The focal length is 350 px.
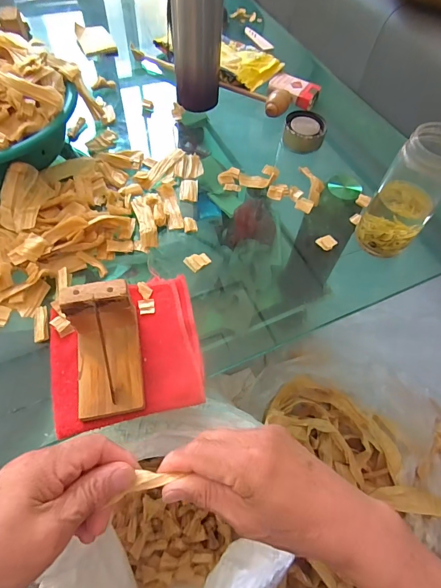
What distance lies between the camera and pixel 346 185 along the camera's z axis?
1.749 feet

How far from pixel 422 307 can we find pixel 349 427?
1.328 feet

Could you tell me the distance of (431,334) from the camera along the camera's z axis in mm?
905

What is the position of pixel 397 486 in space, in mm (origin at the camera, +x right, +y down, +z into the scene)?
(332, 361, 657)

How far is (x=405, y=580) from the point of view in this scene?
0.210 meters

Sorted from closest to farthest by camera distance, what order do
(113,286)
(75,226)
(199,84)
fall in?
(113,286) → (75,226) → (199,84)

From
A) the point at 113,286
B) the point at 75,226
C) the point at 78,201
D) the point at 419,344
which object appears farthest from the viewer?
the point at 419,344

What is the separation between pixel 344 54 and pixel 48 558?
1170 mm

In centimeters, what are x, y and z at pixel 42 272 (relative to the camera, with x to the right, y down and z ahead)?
(-20.5, -2.5, 40.3)

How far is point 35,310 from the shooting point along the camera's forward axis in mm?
393

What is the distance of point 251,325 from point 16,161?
1.559 feet

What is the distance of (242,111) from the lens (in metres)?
0.919

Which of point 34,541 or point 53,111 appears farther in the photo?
point 53,111

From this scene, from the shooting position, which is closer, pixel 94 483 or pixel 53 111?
pixel 94 483

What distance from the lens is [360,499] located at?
23.8 centimetres

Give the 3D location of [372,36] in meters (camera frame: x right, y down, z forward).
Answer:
(0.384, -0.650, 0.885)

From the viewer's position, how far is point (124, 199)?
0.479 metres

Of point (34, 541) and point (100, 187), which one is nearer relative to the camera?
point (34, 541)

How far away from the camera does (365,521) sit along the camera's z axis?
0.741 ft

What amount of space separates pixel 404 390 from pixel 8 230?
71.0 cm

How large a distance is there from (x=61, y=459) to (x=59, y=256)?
273 millimetres

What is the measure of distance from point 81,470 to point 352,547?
181mm

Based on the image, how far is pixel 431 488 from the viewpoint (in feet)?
2.259
